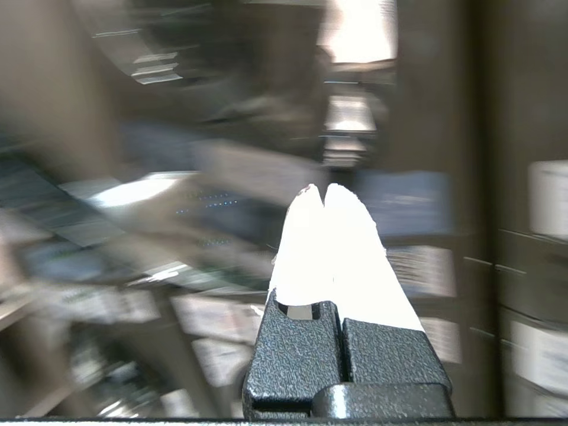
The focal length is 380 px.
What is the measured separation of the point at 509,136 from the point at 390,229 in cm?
20.5

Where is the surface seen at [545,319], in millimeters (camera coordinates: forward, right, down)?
(517, 360, 148)

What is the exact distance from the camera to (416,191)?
0.542 m

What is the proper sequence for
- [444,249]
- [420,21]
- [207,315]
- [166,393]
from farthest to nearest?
1. [166,393]
2. [207,315]
3. [444,249]
4. [420,21]

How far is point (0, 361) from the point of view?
1.449 metres

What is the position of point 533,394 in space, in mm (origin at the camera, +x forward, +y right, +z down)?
(579, 386, 281)

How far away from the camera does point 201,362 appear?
3.248 ft

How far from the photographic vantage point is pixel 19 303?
1357 millimetres

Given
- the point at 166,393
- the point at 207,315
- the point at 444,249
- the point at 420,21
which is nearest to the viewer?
the point at 420,21

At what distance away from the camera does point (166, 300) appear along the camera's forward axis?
952 mm

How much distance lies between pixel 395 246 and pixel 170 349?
0.725m

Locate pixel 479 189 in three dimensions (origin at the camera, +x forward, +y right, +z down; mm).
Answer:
(517, 267, -33)

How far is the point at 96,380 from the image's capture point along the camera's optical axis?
1.358 meters

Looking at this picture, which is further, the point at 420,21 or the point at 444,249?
the point at 444,249

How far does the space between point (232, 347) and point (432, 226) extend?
1.808 feet

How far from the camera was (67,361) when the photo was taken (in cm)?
140.4

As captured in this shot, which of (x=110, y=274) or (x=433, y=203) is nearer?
(x=433, y=203)

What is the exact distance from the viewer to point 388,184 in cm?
55.4

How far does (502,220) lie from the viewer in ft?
1.676

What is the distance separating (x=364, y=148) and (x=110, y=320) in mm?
923

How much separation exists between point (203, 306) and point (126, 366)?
0.532 meters

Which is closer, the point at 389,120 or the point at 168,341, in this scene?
the point at 389,120

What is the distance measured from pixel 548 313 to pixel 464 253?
0.432ft
